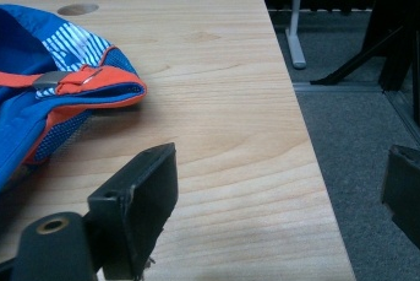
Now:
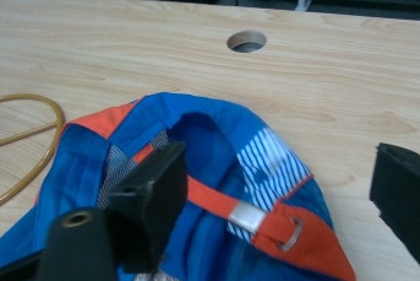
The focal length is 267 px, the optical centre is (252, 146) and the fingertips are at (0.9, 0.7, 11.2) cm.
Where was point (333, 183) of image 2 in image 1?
[152, 72]
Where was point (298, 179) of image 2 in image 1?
[103, 51]
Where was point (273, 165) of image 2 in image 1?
[80, 45]
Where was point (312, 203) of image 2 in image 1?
[119, 66]
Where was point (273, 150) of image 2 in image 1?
[78, 33]
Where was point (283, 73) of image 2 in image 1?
[112, 23]
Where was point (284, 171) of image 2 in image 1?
[91, 48]
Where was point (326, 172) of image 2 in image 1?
[146, 67]
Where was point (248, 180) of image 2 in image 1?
[58, 63]
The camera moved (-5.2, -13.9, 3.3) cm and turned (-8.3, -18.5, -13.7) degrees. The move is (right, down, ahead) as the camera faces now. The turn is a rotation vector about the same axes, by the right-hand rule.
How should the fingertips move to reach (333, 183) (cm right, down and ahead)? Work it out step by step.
Same point in image 1: (152, 72)
Lens distortion: small
Without the rotation = (152, 72) rotated by (8.3, 18.5, 13.7) degrees = (264, 22)
Parallax in y = 22 - 183 = -161 px
Pixels from centre = 22 - 146 = -124 px
Depth = (focal length · move down - pixels from centre · move ahead) / parallax = (267 · (-13.9) - (-124) · 3.3) / (-161) = (-3711.3 - (-409.2)) / (-161) = -3302.1 / (-161) = 20.5 cm
Right of the camera = (x - centre x) · depth / focal length = (333 - 252) · 20.5 / 267 = 6.2 cm
Down from the camera = (y - centre y) · depth / focal length = (183 - 146) · 20.5 / 267 = 2.8 cm
From the fingertips = (right, down, depth) - fingertips = (6.2, 2.8, 20.5) - (0.9, 0.7, 11.2) = (5.3, 2.1, 9.3) cm
Between the fingers? no
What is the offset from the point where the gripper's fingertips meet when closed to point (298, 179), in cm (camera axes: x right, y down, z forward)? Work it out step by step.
Same point in image 1: (103, 51)
Lens distortion: small
Without the rotation = (103, 51) rotated by (8.3, 18.5, 13.7) degrees = (224, -5)
Parallax in y = -5 - 179 = -184 px
Pixels from centre = -5 - 146 = -151 px
Depth = (focal length · move down - pixels from centre · move ahead) / parallax = (267 · (-13.9) - (-151) · 3.3) / (-184) = (-3711.3 - (-498.3)) / (-184) = -3213 / (-184) = 17.5 cm
Right of the camera = (x - centre x) · depth / focal length = (298 - 252) · 17.5 / 267 = 3.0 cm
Down from the camera = (y - centre y) · depth / focal length = (179 - 146) · 17.5 / 267 = 2.2 cm
From the fingertips = (right, down, depth) - fingertips = (3.0, 2.2, 17.5) - (0.9, 0.7, 11.2) = (2.1, 1.5, 6.3) cm
Between the fingers? no
